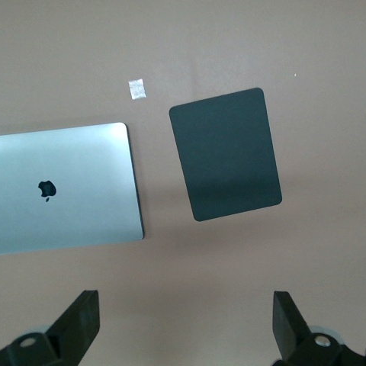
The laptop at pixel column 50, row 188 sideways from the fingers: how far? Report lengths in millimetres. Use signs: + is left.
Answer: 260
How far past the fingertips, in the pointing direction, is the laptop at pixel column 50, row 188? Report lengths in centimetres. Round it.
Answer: 35
